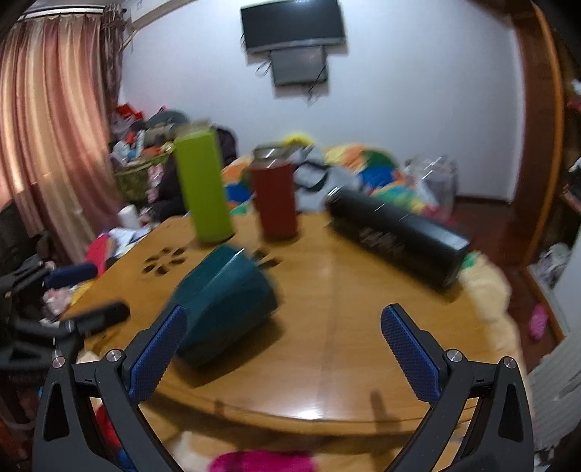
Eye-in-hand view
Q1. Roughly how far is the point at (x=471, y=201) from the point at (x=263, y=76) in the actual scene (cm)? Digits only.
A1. 211

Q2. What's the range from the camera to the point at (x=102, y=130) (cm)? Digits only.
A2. 138

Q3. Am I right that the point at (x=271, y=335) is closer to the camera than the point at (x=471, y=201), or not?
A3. Yep

